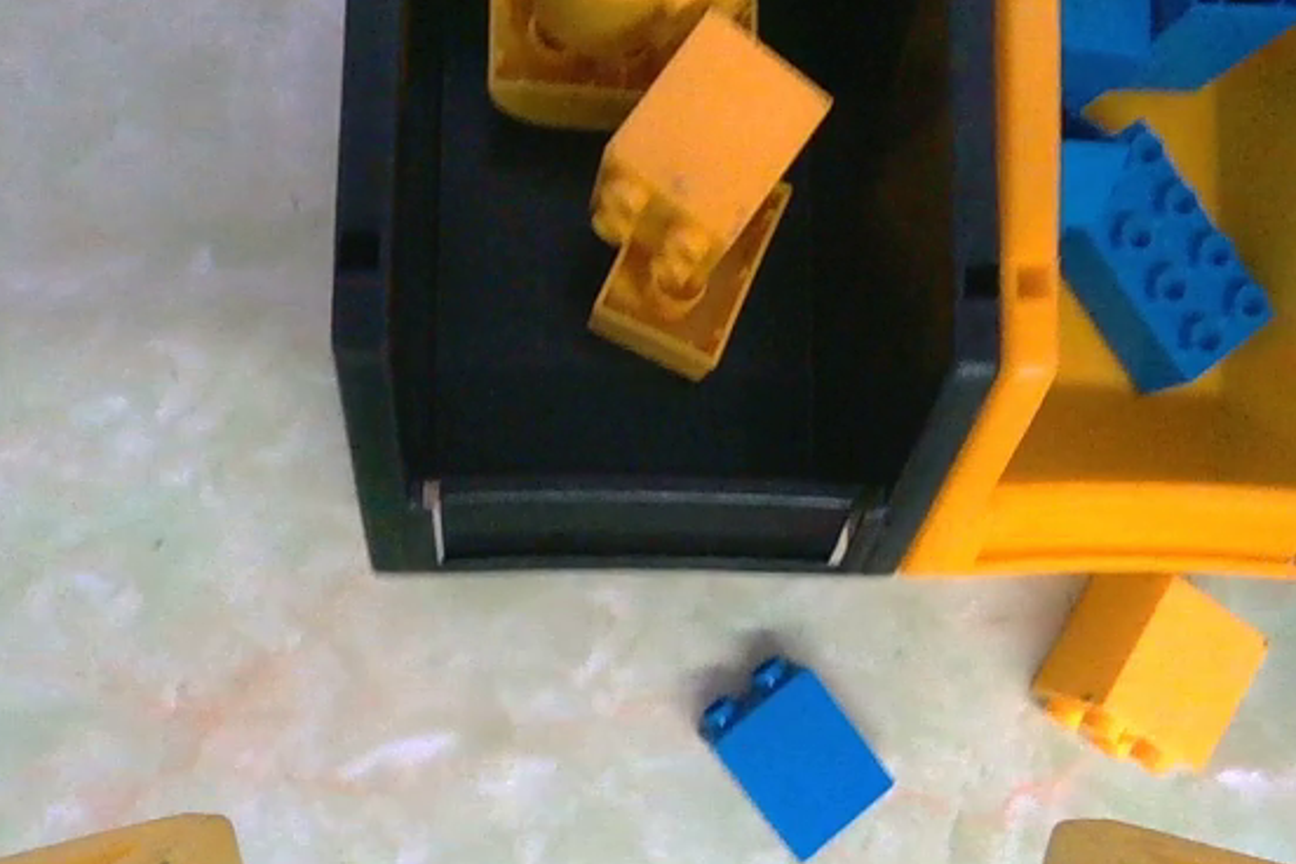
If this shot were printed on clear film and looked at from the front, would the blue lego located at (797, 759) appear on the right or left of the orange lego located at (1149, 670)? Return JSON. -> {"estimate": "left"}
Starting at the blue lego located at (797, 759) in the picture, which direction, left or right, leads horizontally to the orange lego located at (1149, 670)? Return JSON. -> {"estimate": "right"}
